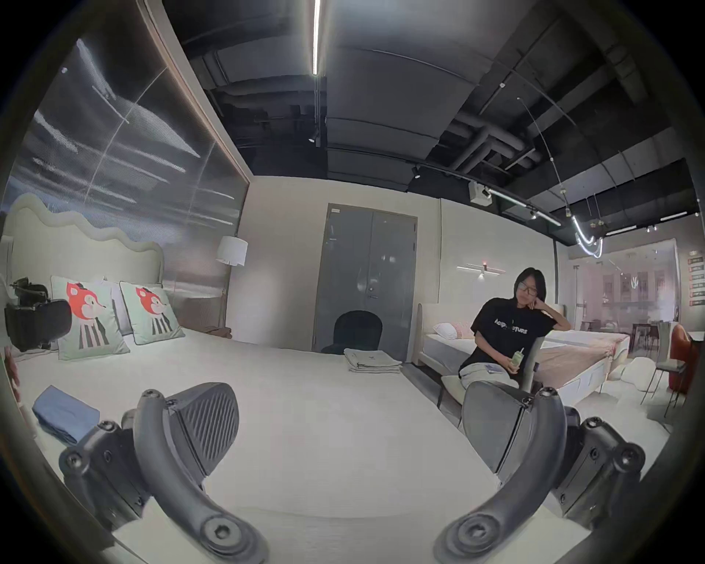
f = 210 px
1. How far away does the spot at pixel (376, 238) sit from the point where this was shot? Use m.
around 3.2 meters
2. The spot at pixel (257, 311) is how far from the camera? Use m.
around 2.8 meters
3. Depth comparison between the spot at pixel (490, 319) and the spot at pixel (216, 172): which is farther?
the spot at pixel (216, 172)
